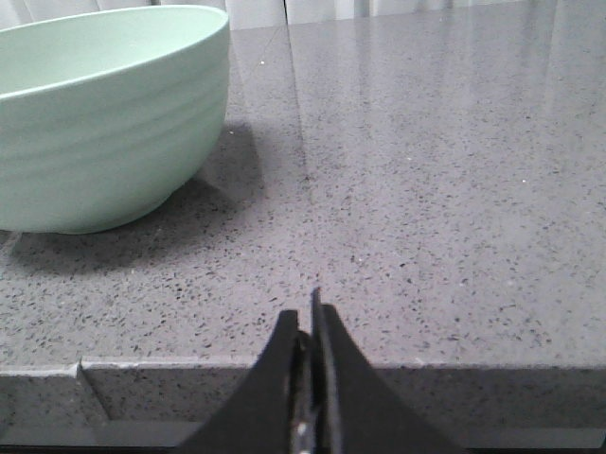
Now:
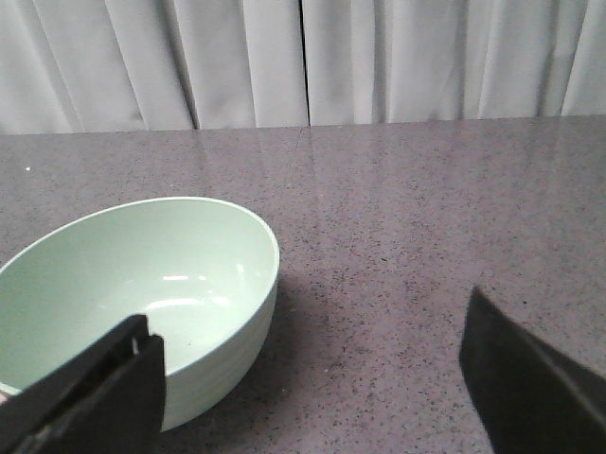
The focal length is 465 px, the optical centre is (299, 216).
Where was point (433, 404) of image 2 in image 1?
[422, 198]
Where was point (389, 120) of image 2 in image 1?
[373, 14]
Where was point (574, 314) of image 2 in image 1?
[585, 121]
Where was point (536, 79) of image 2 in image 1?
out of view
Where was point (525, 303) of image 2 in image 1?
[527, 119]
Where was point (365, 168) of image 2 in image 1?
[346, 46]
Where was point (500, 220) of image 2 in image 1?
[496, 67]
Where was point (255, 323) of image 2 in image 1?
[194, 62]
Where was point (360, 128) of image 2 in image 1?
[341, 21]
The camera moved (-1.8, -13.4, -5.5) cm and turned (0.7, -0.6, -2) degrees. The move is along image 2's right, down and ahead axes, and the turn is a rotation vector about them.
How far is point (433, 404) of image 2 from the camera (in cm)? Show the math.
Match in image 1: (422, 198)
Lens distortion: small
Without the rotation = (422, 198) rotated by (-0.7, 0.6, 2) degrees = (428, 208)
Shift in y = 208 - 404 = -196 px
Pixels from centre = 208 - 216 = -8 px
Depth = (focal length × move down - pixels from centre × move ahead) / shift = (465 × (-13.4) - (-8) × (-5.5)) / (-196) = (-6231 - 44) / (-196) = -6275 / (-196) = 32.0 cm
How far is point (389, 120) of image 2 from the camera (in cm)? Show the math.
Match in image 1: (373, 14)
Lens distortion: small
Without the rotation = (373, 14) rotated by (-0.7, 0.6, 2) degrees = (384, 23)
Shift in y = 23 - 120 = -97 px
Pixels from centre = 23 - 216 = -193 px
Depth = (focal length × move down - pixels from centre × move ahead) / shift = (465 × (-13.4) - (-193) × (-5.5)) / (-97) = (-6231 - 1061.5) / (-97) = -7292.5 / (-97) = 75.2 cm
